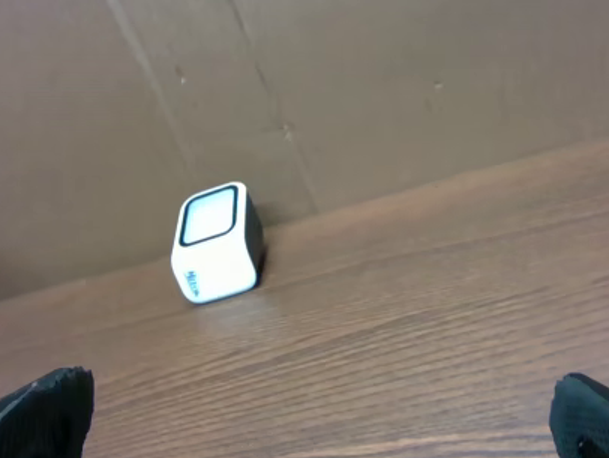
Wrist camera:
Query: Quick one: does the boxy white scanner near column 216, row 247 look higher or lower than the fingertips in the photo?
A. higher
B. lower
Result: A.
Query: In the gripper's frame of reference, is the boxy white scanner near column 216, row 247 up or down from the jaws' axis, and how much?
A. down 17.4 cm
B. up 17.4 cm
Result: A.
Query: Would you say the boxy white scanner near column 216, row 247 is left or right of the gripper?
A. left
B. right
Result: A.
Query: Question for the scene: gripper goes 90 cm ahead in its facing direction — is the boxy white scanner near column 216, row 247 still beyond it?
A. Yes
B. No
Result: B.
